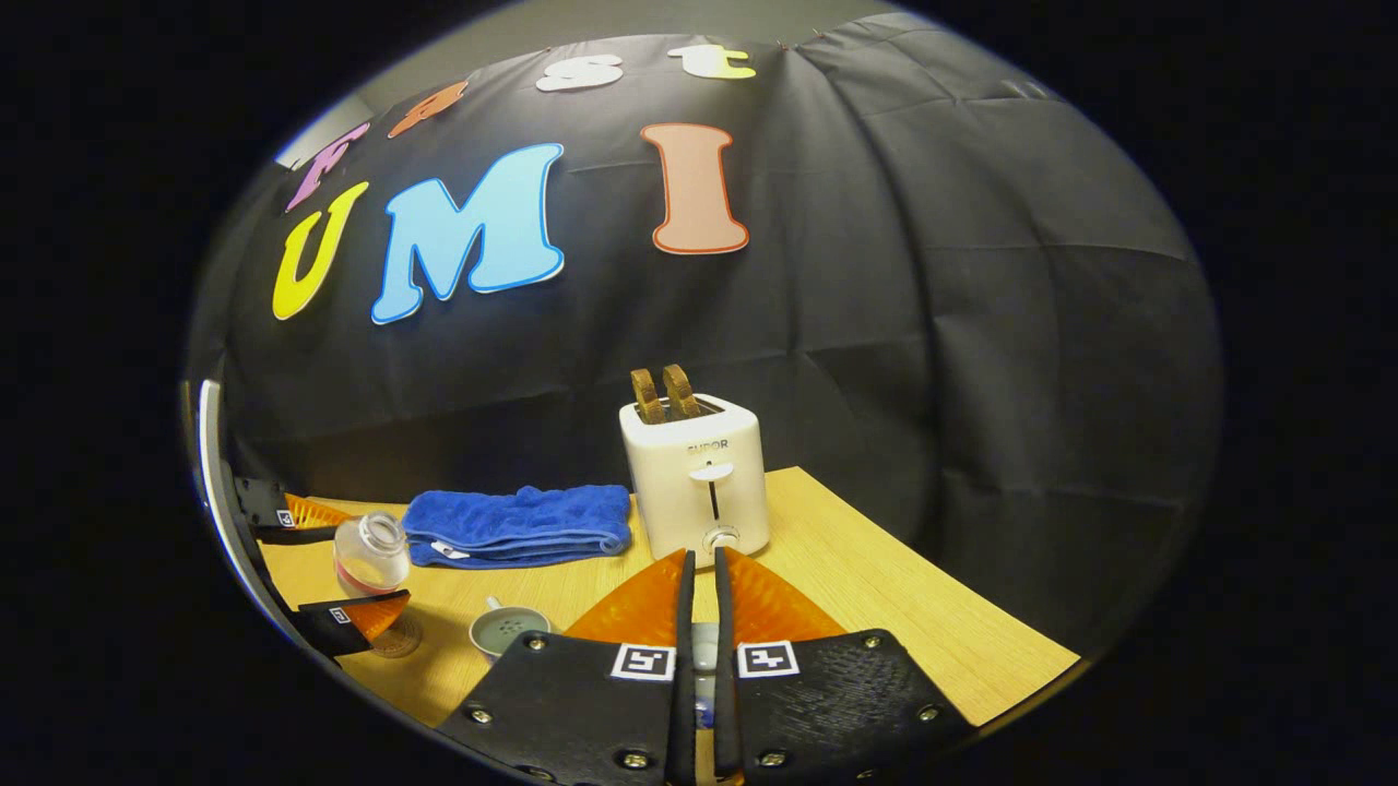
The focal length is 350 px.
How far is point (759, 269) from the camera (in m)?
0.521
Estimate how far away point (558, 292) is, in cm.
44.4
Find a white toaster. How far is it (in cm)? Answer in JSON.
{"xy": [691, 456], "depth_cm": 28.3}
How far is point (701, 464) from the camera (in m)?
0.286
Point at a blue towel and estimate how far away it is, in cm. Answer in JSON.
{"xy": [531, 527], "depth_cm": 36.1}
